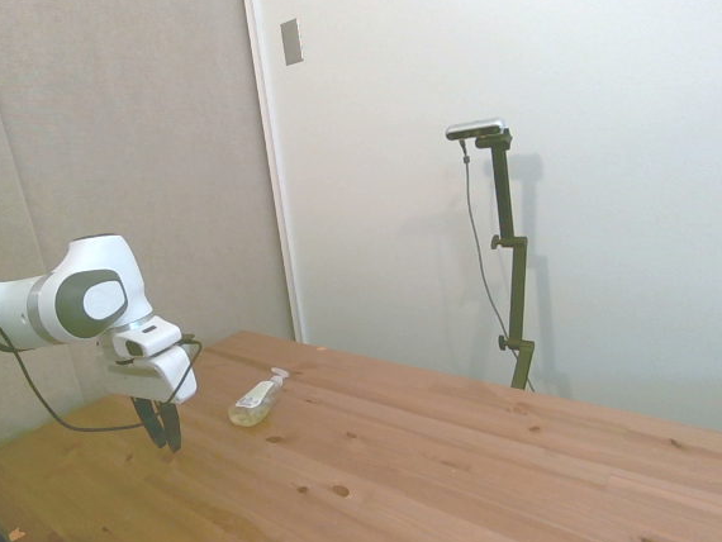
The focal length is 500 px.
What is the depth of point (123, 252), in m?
0.718
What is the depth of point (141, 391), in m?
0.759
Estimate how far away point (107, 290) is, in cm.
65.8
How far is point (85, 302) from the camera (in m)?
0.627
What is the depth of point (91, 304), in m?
0.635
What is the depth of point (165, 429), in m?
0.770
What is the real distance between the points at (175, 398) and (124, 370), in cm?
11.9
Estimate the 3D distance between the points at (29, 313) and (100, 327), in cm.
8.4
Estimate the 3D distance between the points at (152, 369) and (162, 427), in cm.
11.0
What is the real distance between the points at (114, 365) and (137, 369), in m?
0.062
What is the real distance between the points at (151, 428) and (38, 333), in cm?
25.2
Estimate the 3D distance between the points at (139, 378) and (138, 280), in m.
0.147
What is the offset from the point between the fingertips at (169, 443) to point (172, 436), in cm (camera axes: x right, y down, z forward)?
1.2, -1.9, -2.1
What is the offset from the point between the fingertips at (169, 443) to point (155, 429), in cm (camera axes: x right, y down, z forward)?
-2.1, -2.4, -0.4
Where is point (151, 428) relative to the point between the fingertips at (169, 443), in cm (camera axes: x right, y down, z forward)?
-2.6, -2.6, -0.6
